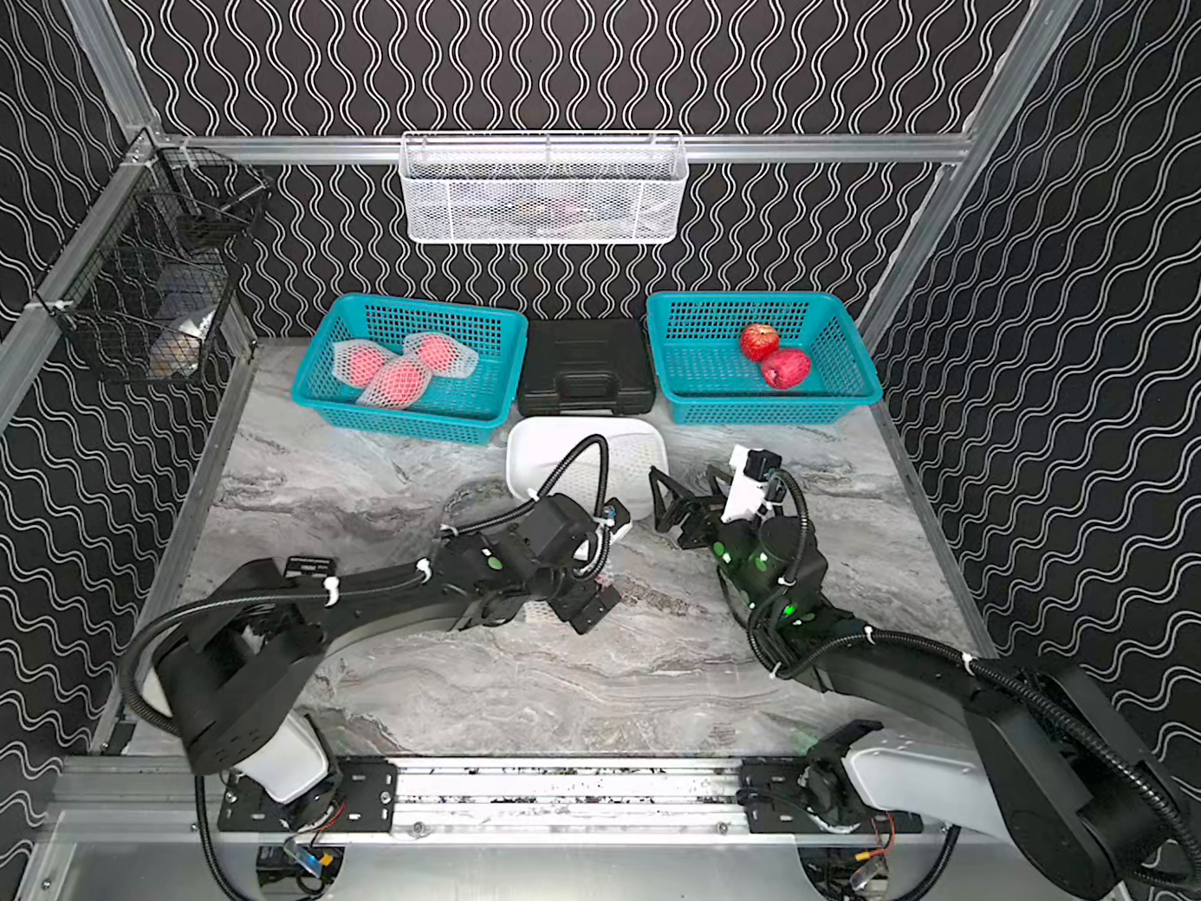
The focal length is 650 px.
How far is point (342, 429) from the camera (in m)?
1.093
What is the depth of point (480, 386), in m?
1.162
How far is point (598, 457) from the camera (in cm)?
71.6
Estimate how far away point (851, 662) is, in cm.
59.0
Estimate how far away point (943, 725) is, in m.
0.512
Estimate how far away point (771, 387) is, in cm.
115.4
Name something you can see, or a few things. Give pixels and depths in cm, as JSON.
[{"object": "metal base rail", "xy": [767, 816], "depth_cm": 74.5}, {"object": "black plastic tool case", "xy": [572, 367], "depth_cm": 111.4}, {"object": "netted apple", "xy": [356, 359], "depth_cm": 109.9}]
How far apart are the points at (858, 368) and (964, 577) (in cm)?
35.4
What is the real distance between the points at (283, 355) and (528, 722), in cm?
78.4
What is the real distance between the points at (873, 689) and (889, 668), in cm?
3.8
